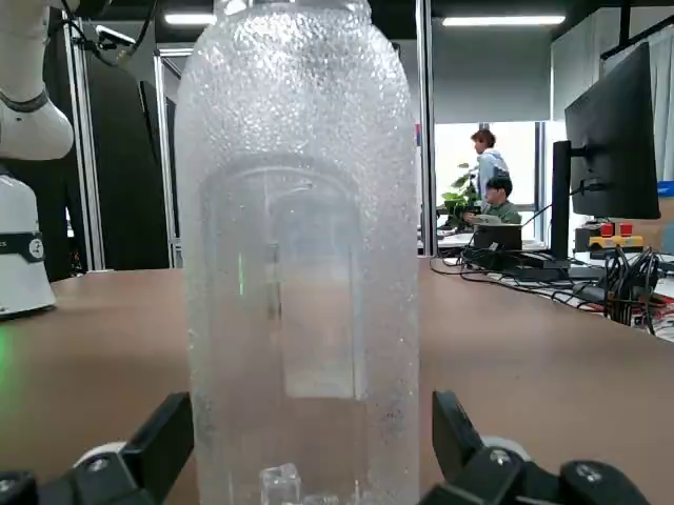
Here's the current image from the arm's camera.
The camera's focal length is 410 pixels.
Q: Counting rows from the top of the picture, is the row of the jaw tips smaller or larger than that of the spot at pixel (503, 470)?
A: smaller
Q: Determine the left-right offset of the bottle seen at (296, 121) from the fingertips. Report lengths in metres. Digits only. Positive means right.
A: -0.004
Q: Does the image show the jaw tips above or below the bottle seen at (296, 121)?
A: below
